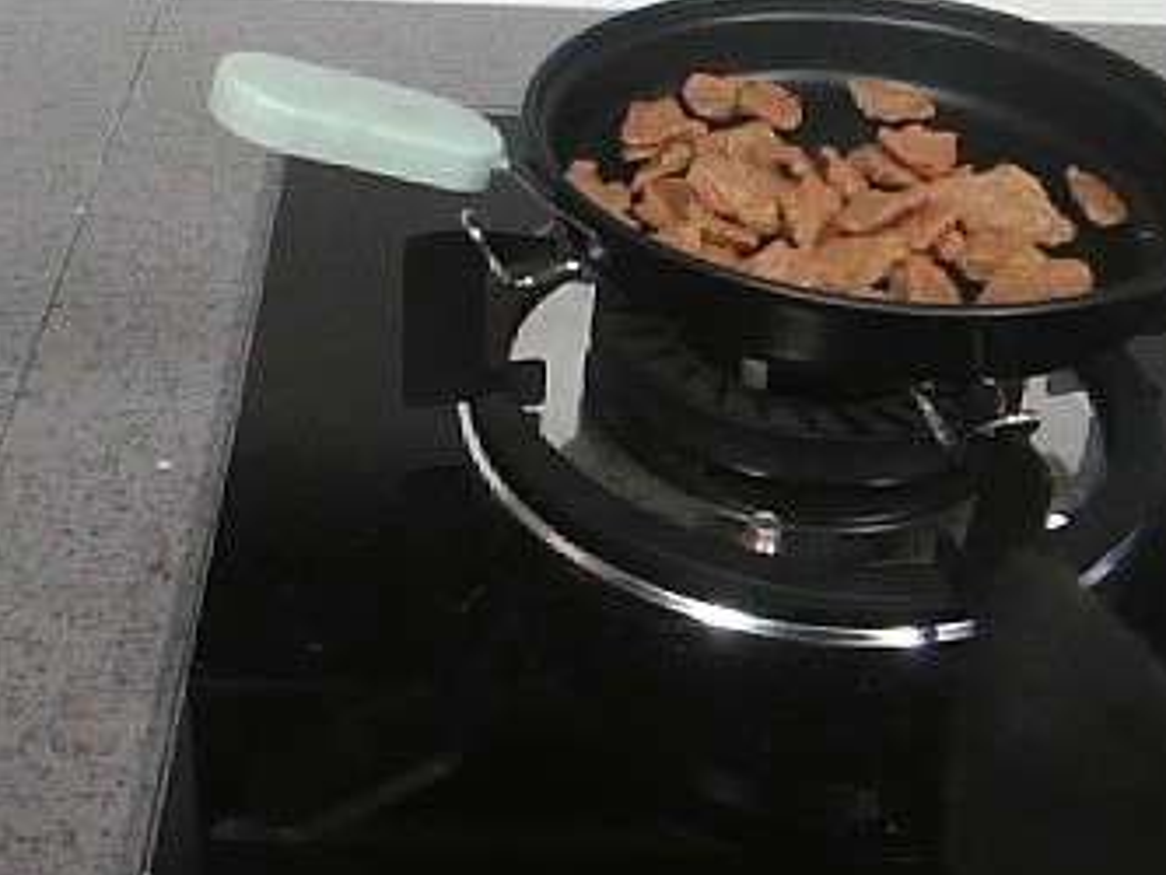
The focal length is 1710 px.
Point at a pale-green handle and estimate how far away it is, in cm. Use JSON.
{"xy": [306, 110], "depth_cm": 34.6}
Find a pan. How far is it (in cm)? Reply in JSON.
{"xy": [1038, 99], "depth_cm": 44.8}
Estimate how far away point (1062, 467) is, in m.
0.426
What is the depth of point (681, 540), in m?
0.393
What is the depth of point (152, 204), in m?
0.548
